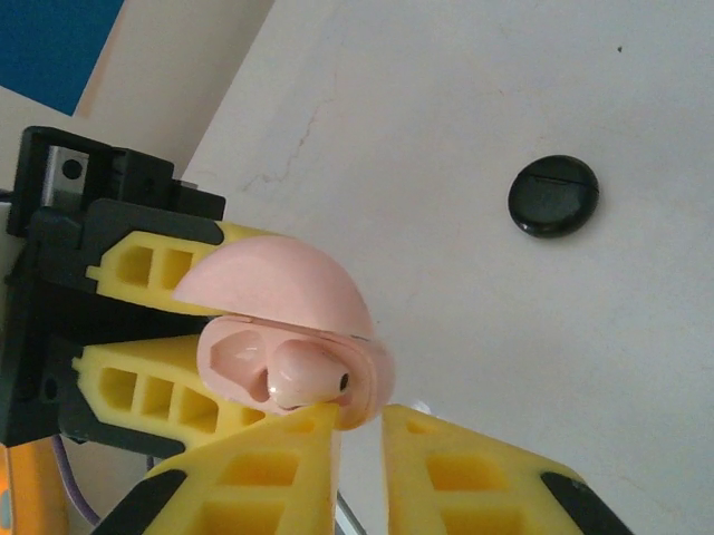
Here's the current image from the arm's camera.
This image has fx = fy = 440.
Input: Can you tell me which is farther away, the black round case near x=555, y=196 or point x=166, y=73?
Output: point x=166, y=73
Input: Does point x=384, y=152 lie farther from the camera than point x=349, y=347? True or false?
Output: True
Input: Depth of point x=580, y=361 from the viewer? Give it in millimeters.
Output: 236
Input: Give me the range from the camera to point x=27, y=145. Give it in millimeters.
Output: 124
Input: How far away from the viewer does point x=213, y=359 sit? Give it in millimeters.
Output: 106
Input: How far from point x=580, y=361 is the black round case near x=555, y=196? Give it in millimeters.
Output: 92
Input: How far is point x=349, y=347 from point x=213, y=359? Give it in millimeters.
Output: 34
